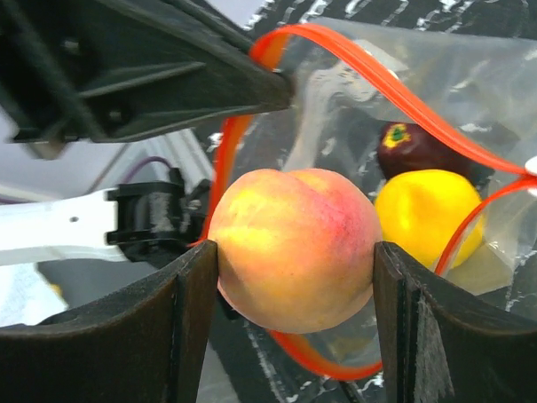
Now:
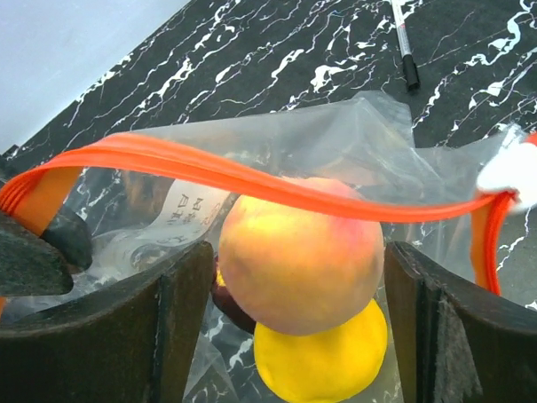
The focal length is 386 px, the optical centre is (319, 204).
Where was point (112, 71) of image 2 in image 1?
[258, 14]
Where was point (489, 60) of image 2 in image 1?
out of view
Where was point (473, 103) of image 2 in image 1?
out of view
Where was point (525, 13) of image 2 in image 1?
out of view
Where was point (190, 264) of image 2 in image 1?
on the gripper
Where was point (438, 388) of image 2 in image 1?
on the gripper
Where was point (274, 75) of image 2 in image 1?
out of view
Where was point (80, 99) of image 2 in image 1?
hidden
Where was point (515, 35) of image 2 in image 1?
out of view
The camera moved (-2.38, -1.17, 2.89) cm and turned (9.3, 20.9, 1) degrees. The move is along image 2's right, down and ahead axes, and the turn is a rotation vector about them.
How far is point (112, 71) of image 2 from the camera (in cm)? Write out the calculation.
In image 1: (258, 14)
Lens distortion: small
Corrected for the turn = (258, 14) rotated by (-9.3, -20.9, -1) degrees = (104, 70)
Shift in x = 104 - 112 = -8 px, too small to triangulate
Estimated depth: about 52.0 cm
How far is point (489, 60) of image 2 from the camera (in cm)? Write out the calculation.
In image 1: out of view, so can't triangulate
Estimated depth: about 41.2 cm
